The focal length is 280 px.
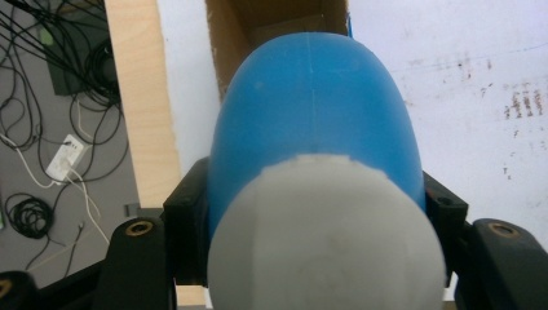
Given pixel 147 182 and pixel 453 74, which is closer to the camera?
pixel 453 74

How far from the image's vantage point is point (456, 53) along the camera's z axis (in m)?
0.328

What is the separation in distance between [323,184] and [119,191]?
1279mm

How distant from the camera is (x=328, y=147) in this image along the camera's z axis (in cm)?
6.7

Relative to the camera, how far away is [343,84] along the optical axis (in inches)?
2.97

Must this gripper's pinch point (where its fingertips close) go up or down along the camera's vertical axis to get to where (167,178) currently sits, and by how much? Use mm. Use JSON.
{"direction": "down", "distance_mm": 28}

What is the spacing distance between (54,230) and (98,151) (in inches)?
17.09

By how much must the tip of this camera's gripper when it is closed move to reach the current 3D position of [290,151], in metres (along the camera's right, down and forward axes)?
(-0.006, -0.008, -0.046)

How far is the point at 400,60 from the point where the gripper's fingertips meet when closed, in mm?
292

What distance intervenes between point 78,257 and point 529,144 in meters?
1.541

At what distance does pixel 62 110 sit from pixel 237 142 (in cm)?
139.7

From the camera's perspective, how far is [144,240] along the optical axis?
6.5 centimetres

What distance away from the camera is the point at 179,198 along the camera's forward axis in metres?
0.075

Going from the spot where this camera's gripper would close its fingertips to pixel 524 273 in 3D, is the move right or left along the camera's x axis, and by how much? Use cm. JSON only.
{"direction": "right", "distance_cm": 4.0}

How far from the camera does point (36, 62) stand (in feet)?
3.776

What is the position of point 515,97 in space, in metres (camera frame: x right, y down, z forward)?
(0.280, -0.067, 0.323)

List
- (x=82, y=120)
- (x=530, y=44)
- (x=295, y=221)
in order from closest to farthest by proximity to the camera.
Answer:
(x=295, y=221) < (x=530, y=44) < (x=82, y=120)

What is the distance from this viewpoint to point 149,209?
0.429 meters

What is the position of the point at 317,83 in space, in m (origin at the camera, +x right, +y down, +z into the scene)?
(0.011, -0.019, 0.075)

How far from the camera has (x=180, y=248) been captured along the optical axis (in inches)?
2.91

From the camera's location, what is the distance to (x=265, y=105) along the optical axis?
7.4 cm

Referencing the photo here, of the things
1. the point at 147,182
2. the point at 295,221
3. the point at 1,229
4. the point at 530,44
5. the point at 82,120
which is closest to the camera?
the point at 295,221

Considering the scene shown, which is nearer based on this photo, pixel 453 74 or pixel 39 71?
pixel 453 74

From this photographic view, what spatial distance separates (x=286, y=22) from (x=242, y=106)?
1.005 ft

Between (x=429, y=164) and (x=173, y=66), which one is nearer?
(x=429, y=164)

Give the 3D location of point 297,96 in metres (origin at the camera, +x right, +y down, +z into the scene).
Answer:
(0.006, -0.015, 0.073)

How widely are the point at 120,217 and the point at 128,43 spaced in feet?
3.175
